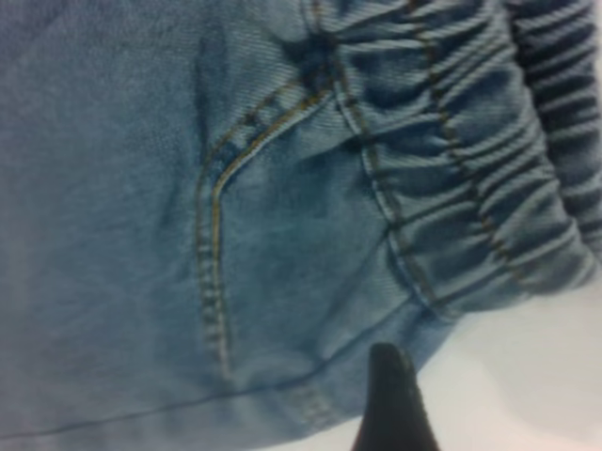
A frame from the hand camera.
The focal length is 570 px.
Q1. The waistband at 451,188 is how far from the camera?
A. 155 millimeters
B. 102 millimeters
A1. A. 155 millimeters

Q2. Please verify whether the lens is less than 70 millimeters from point 287,28.
A. Yes
B. No
A2. B. No

Q3. Do you think point 464,69 or point 503,425 is closer to the camera?
A. point 503,425
B. point 464,69
A3. B. point 464,69

Q4. Measure the waistband at 451,188 to point 287,28, straight line.
A. 65 millimeters
B. 39 millimeters
A4. A. 65 millimeters

Q5. Point 453,208 is how far from the camera?
A. 37 millimeters
B. 156 millimeters
C. 60 millimeters
D. 96 millimeters
A5. B. 156 millimeters

Q6. How far is point 519,435 away from point 453,208?
A. 70 millimeters
B. 128 millimeters
A6. A. 70 millimeters

